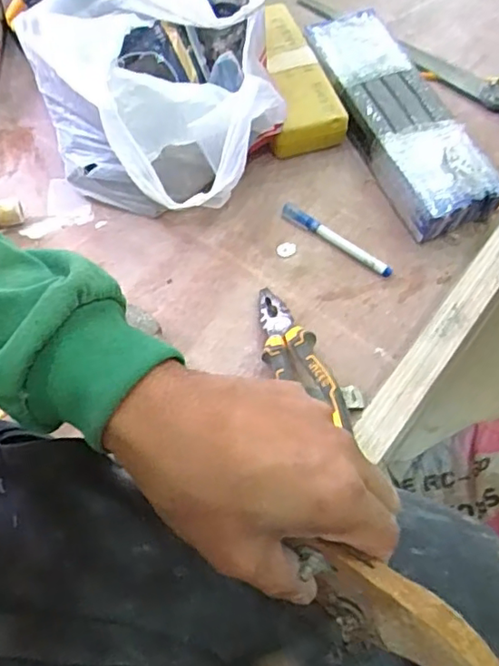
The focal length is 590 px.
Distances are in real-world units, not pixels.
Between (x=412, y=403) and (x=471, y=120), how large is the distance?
44.0cm

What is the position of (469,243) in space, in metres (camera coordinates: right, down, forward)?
(0.249, -0.101, 0.682)

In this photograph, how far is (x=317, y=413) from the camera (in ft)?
0.936

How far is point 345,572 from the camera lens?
0.942 ft

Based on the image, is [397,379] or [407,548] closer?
[407,548]

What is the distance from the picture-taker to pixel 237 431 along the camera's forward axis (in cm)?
25.4

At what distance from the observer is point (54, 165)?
0.683 metres

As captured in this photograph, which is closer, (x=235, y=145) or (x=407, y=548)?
(x=407, y=548)

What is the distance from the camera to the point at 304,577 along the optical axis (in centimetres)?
29.1

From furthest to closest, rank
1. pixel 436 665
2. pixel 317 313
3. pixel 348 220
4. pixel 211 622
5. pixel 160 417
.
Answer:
pixel 348 220 → pixel 317 313 → pixel 211 622 → pixel 436 665 → pixel 160 417

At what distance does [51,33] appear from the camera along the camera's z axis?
0.611 m

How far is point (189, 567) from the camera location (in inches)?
13.94

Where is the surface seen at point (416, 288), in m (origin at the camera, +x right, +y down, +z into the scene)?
(0.180, -0.048, 0.645)

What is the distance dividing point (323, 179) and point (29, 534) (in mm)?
521

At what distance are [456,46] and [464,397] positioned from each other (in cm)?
53.8

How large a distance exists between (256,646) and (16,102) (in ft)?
2.249

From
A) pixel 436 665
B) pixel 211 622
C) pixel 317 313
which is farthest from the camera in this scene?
pixel 317 313

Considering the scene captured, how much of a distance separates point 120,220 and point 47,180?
0.355 ft

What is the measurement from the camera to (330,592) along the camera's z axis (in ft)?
1.021

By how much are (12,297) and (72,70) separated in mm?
460

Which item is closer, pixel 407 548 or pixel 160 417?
pixel 160 417

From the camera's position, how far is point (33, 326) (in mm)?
246

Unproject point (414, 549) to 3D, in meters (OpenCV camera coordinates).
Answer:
(0.102, 0.135, 0.370)
